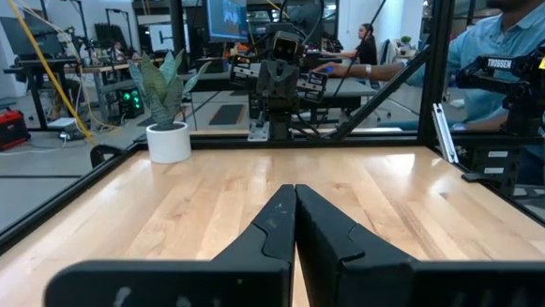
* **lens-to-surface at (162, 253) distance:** 15.5 inches
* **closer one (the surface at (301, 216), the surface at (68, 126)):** the surface at (301, 216)
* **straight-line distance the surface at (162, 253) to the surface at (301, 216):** 14.1 inches
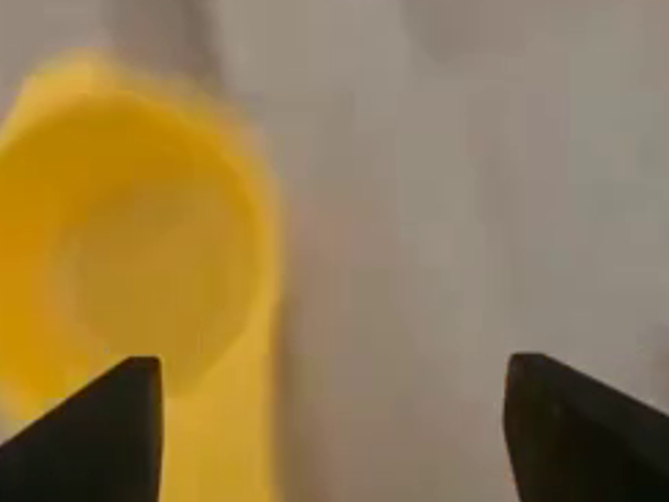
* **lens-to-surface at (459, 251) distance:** 7.2 inches
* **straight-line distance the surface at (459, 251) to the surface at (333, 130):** 1.5 inches
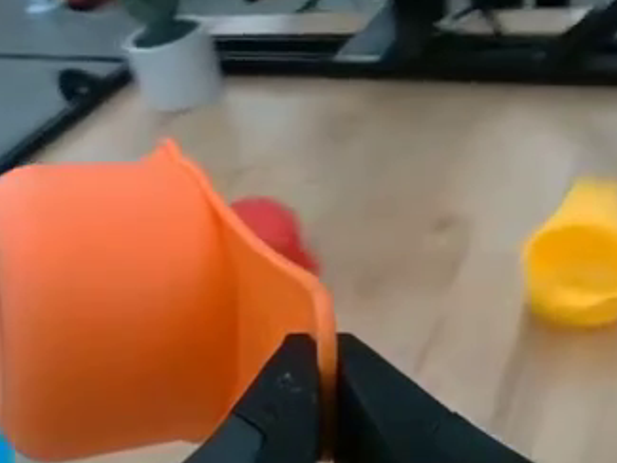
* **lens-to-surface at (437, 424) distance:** 2.8 inches
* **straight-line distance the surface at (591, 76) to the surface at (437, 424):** 22.5 inches
